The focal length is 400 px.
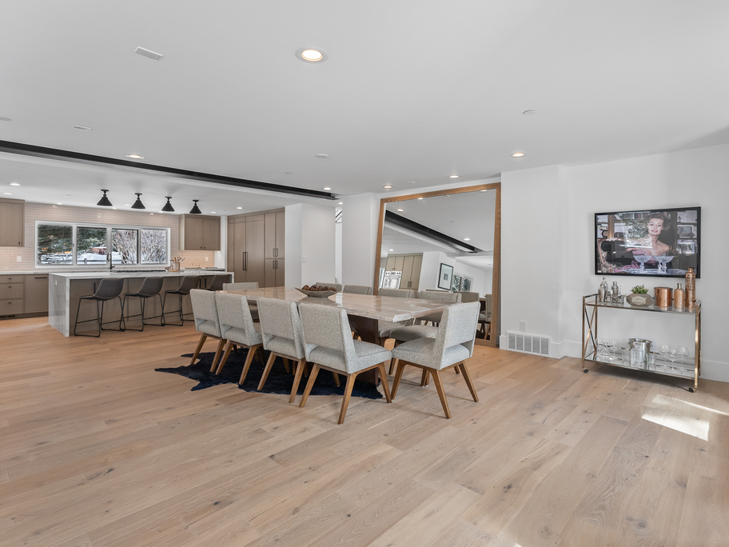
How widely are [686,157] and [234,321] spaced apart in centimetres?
484

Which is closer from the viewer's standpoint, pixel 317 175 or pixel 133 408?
pixel 133 408

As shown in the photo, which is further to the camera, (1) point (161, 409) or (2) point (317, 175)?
(2) point (317, 175)

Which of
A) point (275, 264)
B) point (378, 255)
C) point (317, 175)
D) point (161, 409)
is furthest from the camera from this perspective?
point (275, 264)

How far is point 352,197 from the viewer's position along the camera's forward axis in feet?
23.8

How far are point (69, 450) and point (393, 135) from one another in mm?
3413

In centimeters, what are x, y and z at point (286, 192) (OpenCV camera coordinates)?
(-131, -137, 678)

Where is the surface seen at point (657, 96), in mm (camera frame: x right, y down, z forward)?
(2071, -1252, 2758)

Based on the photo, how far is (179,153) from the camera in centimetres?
452

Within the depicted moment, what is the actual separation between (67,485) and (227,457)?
0.78 meters

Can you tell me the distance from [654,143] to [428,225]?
3208mm

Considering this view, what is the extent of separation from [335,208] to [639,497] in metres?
7.24

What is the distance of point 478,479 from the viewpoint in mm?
2134

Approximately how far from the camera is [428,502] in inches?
76.2

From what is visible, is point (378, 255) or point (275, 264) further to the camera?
point (275, 264)

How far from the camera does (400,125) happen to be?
3478 millimetres

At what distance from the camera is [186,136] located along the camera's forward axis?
3892 mm

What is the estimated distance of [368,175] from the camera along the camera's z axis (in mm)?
5516

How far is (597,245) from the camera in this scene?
4.62 m

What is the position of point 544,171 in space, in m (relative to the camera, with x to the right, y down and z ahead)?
(2.22, -1.26, 4.85)

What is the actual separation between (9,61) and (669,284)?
583cm

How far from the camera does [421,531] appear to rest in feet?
5.68

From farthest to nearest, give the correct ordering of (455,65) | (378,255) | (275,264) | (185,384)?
(275,264), (378,255), (185,384), (455,65)
